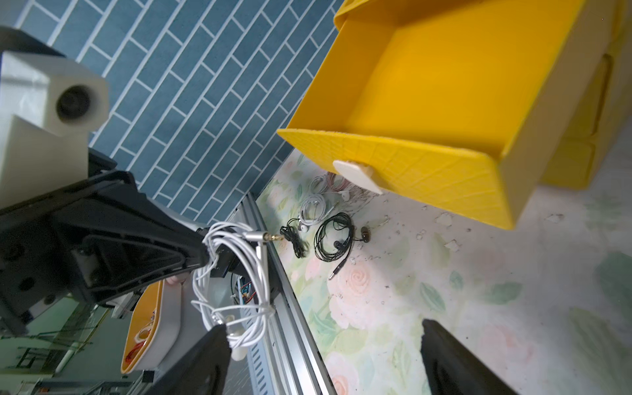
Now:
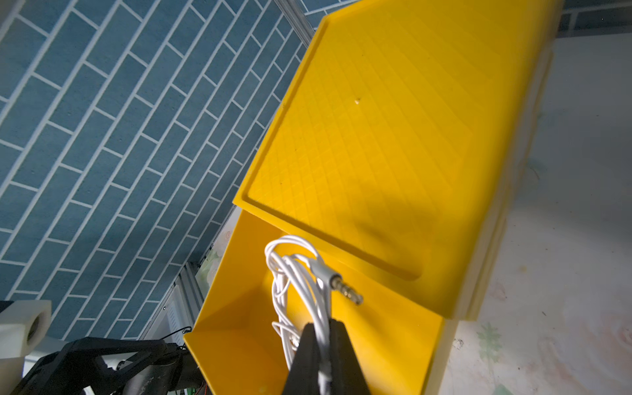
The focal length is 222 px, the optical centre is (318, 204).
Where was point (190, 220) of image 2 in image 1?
[257, 151]
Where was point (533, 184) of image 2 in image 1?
out of view
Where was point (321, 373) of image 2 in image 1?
moved
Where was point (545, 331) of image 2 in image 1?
out of view
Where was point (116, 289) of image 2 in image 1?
[192, 199]
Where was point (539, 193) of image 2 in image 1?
out of view
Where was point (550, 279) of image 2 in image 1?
out of view
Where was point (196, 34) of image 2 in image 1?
out of view
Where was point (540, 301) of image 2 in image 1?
out of view
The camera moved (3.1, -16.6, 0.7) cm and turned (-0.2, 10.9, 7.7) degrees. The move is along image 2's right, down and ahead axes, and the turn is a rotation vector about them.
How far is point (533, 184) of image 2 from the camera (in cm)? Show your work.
In image 1: out of view, so can't triangulate
Estimated depth ≈ 26.8 cm
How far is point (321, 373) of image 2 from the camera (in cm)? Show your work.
In image 1: it moved, so can't triangulate
Estimated depth ≈ 7.7 cm
